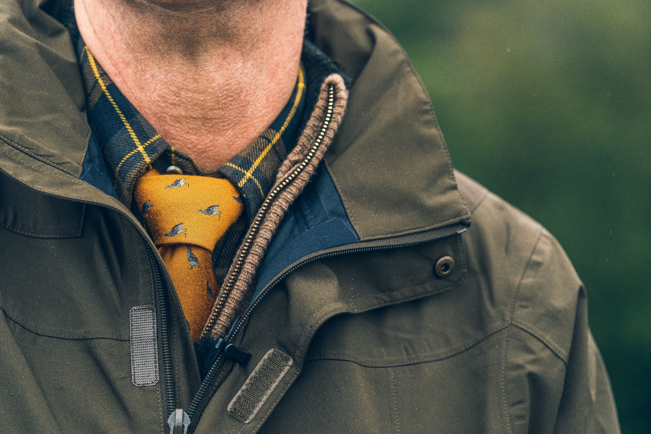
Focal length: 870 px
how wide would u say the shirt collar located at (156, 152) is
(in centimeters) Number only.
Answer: 12.2
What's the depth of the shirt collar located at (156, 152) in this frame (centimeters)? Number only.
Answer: 47.0
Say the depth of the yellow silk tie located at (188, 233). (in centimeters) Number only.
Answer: 46.1
